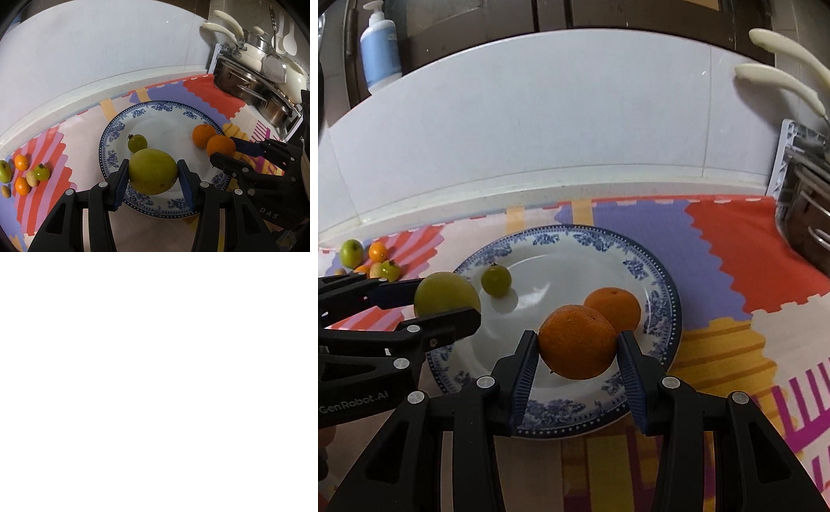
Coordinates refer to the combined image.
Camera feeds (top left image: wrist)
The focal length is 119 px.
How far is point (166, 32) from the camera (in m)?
0.209
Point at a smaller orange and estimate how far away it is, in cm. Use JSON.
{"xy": [202, 132], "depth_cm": 17.0}
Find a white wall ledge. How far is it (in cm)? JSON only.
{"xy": [97, 87], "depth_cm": 21.2}
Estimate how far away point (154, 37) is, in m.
0.207
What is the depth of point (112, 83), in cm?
22.7
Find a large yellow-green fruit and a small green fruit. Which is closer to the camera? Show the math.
Large yellow-green fruit: pixel (153, 171), depth: about 9.0 cm
Small green fruit: pixel (137, 143), depth: about 16.1 cm
Depths: 9.0 < 16.1
Closer: large yellow-green fruit
